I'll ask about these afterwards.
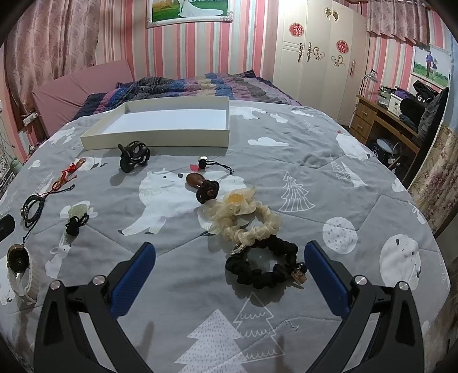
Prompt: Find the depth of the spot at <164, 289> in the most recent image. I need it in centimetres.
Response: about 13.7 centimetres

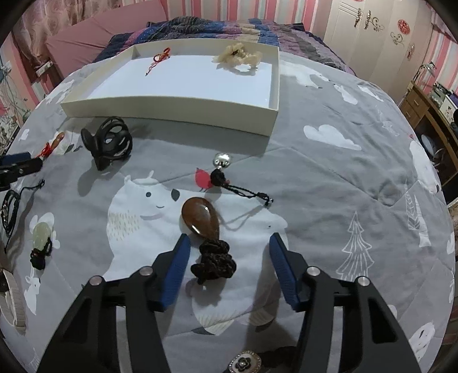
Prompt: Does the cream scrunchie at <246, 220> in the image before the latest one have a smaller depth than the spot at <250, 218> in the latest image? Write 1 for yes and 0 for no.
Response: 0

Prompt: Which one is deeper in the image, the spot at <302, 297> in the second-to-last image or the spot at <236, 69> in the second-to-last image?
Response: the spot at <236, 69> in the second-to-last image

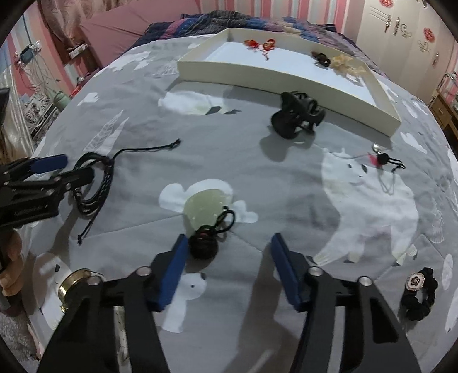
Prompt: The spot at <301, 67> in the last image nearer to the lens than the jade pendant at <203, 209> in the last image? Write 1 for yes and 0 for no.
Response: 0

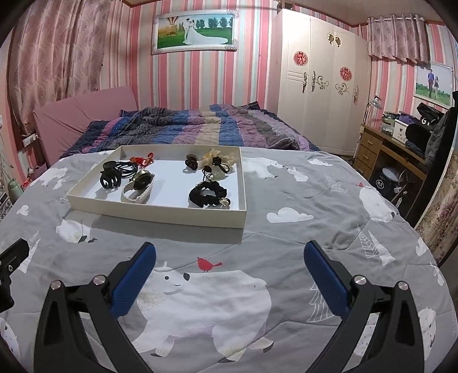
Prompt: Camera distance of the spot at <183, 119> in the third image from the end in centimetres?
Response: about 17.8 centimetres

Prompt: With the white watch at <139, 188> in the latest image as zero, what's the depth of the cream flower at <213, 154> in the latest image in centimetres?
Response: about 10.7 centimetres

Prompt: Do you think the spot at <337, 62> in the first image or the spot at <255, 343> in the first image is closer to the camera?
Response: the spot at <255, 343> in the first image

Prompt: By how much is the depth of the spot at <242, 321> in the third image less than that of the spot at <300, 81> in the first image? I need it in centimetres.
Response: 198.2 centimetres

